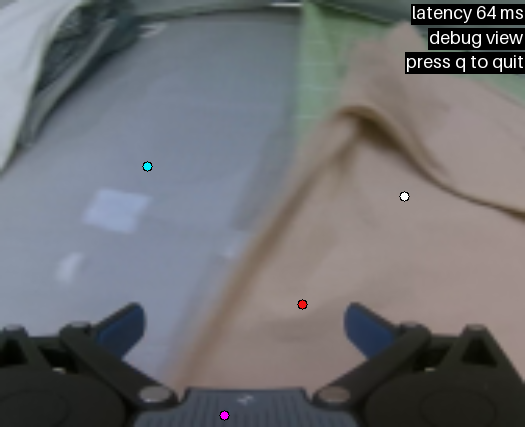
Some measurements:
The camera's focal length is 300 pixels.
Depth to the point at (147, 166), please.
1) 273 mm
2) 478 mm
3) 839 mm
1
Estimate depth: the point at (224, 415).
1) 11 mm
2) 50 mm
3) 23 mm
2
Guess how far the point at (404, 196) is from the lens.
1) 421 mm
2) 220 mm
2
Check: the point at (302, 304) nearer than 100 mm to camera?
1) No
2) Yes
1
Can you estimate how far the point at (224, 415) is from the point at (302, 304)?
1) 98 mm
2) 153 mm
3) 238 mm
2
